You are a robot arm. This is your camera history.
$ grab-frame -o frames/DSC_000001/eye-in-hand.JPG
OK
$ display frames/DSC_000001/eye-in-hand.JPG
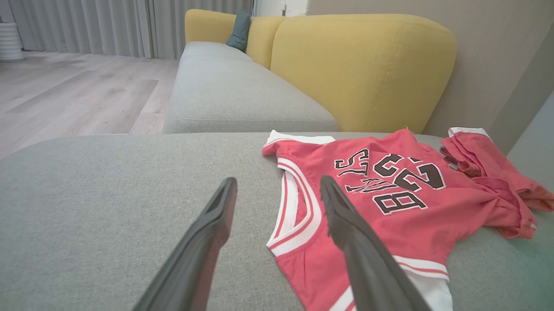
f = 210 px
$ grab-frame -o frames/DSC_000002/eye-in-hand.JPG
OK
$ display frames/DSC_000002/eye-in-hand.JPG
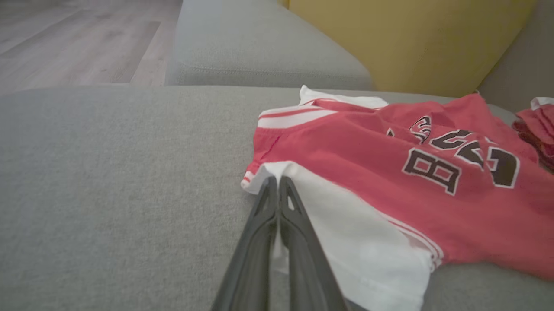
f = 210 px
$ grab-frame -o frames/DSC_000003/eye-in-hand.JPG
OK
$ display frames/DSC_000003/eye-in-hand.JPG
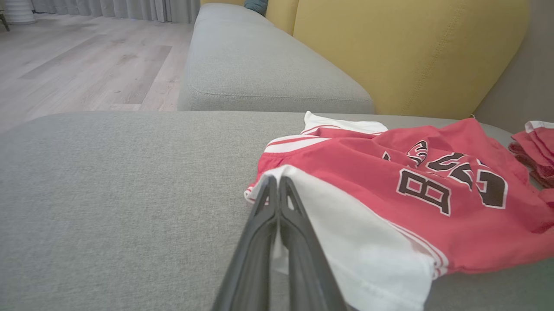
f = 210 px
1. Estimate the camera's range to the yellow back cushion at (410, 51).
55.9 centimetres
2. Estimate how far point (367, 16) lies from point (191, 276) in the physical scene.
90.1 centimetres
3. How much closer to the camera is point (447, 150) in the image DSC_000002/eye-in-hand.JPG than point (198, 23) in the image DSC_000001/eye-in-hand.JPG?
209.7 centimetres
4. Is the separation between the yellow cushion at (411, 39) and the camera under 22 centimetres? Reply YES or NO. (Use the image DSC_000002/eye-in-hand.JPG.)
NO
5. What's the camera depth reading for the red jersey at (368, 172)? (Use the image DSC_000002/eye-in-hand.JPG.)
17.8 centimetres
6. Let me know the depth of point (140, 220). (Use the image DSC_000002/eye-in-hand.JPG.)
14.7 centimetres
